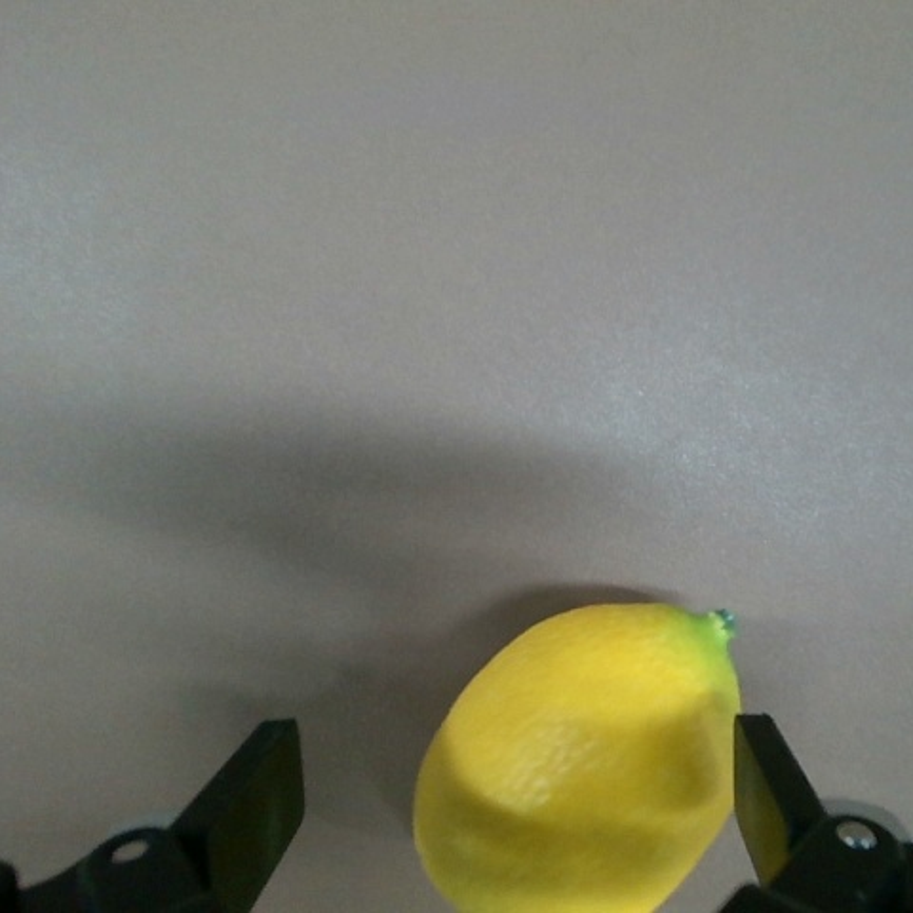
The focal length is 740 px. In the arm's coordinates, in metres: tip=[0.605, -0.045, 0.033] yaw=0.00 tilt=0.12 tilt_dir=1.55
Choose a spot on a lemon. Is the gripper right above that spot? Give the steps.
Lemon: pixel (573, 788)
Where the gripper would land: (519, 727)
Gap right in the picture: about 0.012 m
Gap up in the picture: about -0.004 m
Picture right, in the arm's axes = (cos(yaw), sin(yaw)) = (cos(0.00), sin(0.00)) = (1.000, 0.000)
Picture up, in the arm's axes = (-sin(yaw), cos(yaw)) = (0.000, 1.000)
Move = gap right * picture right + gap up * picture up = 0.012 * (1.000, 0.000) + (-0.004) * (0.000, 1.000) = (0.012, -0.004) m
Target = tip + move = (0.605, -0.045) + (0.012, -0.004) = (0.617, -0.049) m
Length of the move = sqrt(0.012^2 + (-0.004)^2) = 0.013 m
Lined up (within 0.02 m)? 0.013 < 0.02, so yes
